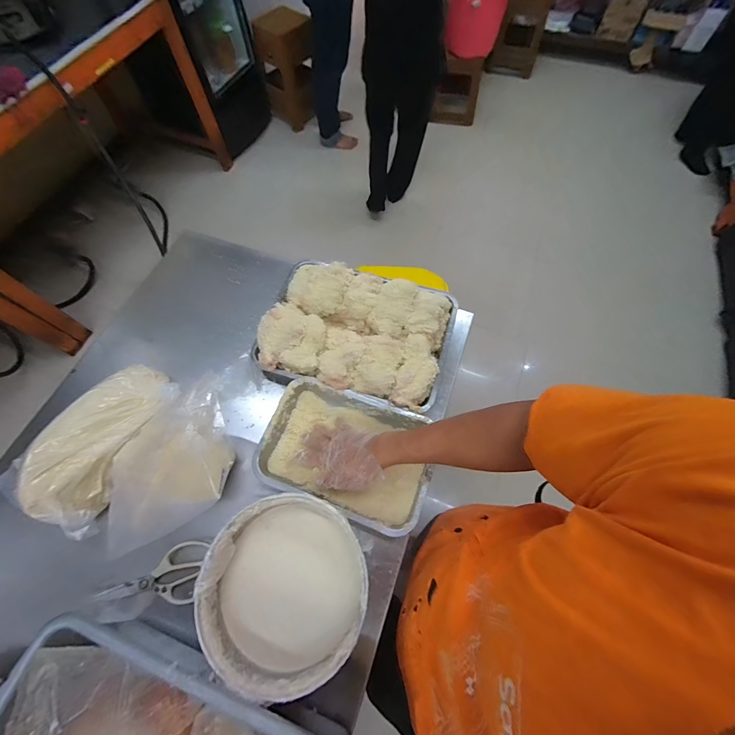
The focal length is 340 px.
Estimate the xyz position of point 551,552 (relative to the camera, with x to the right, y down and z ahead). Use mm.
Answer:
(124, 124, 226)

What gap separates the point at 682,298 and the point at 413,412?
190.8 cm

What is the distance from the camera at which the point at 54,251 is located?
1747 millimetres

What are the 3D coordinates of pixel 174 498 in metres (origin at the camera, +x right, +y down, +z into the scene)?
(-0.300, 0.203, 0.521)

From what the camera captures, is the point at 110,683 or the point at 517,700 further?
the point at 110,683

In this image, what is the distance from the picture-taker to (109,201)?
77.72 inches

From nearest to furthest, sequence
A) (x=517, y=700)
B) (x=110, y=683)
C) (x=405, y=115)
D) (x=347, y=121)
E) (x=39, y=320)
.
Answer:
(x=517, y=700) < (x=110, y=683) < (x=39, y=320) < (x=405, y=115) < (x=347, y=121)

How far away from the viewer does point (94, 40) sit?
141.9cm

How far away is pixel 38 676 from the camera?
37.9cm

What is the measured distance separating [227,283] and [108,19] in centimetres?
161.0

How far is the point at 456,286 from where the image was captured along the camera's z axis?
7.326ft

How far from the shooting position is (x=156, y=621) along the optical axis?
56.0cm

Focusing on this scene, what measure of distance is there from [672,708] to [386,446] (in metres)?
0.385

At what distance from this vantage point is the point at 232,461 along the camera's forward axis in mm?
630

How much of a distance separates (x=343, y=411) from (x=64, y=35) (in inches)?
77.13

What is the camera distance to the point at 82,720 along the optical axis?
372mm

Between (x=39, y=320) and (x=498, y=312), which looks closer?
(x=39, y=320)

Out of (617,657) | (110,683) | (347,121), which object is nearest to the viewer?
(617,657)

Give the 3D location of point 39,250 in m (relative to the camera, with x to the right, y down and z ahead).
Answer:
(-1.643, -0.585, 1.679)

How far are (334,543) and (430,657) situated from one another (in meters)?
0.219

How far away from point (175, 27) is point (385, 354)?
2083 millimetres

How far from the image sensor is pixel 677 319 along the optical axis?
5.305 feet

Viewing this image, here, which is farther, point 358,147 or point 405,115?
point 358,147
